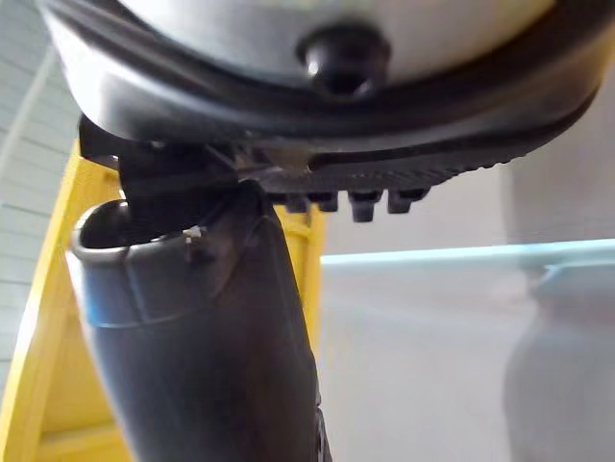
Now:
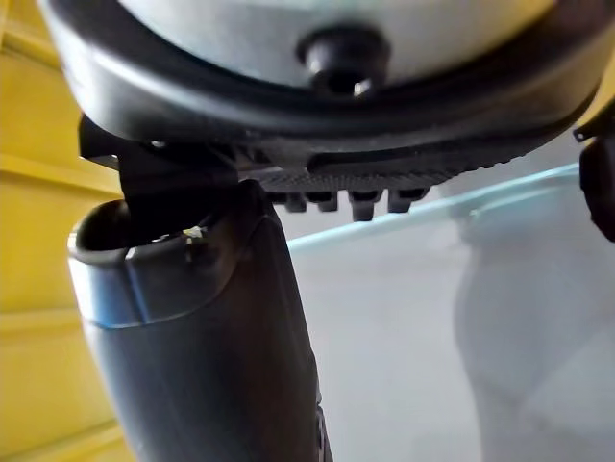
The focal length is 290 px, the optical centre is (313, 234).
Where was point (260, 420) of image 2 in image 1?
on the gripper
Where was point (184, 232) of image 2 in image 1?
on the gripper
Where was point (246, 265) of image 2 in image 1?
on the gripper
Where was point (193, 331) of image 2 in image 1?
on the gripper
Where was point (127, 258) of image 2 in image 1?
on the gripper
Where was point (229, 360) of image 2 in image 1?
on the gripper
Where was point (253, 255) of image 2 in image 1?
on the gripper
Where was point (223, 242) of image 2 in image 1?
on the gripper
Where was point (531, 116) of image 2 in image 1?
on the gripper
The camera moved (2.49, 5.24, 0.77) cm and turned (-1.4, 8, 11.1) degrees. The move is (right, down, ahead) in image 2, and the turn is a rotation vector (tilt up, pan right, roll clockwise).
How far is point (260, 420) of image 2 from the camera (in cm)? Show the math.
Same point in image 1: it moves with the camera, so can't triangulate
Depth ≈ 7.1 cm
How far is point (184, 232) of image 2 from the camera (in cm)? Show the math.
Same point in image 1: it moves with the camera, so can't triangulate
Depth ≈ 5.6 cm
